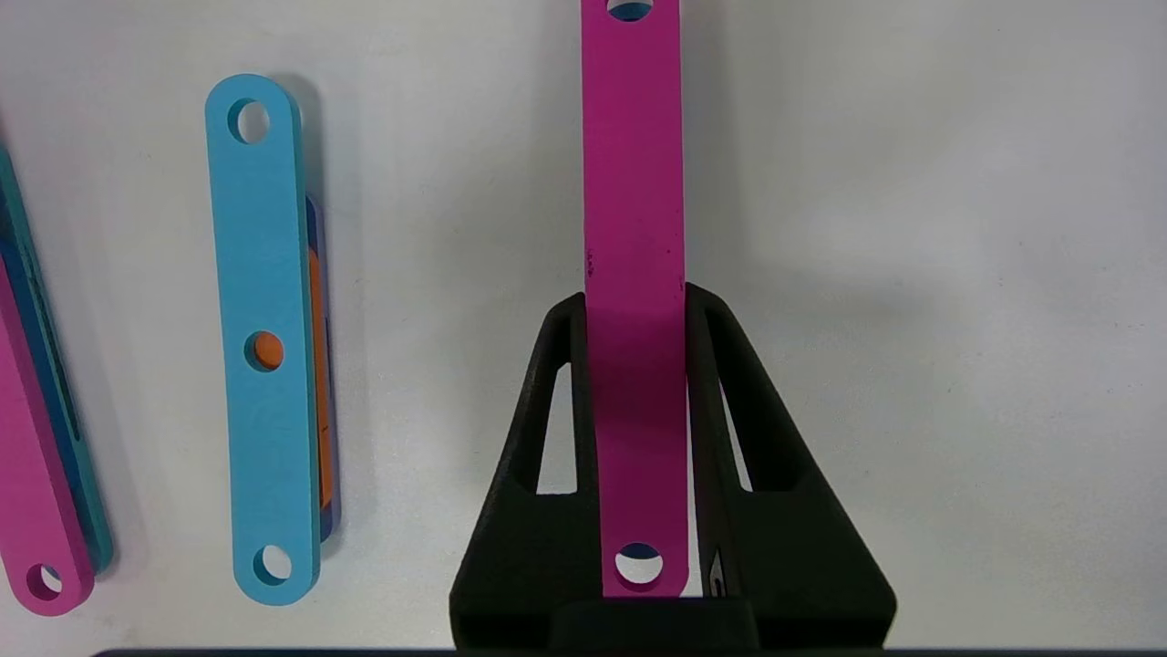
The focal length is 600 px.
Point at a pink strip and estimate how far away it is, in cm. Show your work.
Pixel: (634, 167)
Opposite edges: (586, 298), (684, 297)
Size in the image = √((684 − 586)² + (298 − 297)²) = 98 px
Actual size ≈ 1.9 cm
Distance from the camera = focal length × actual size / size in the image = 600 × 1.9 / 98 = 11.6 cm
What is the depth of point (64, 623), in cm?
16.0
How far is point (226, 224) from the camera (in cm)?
13.0
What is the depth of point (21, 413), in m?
0.142
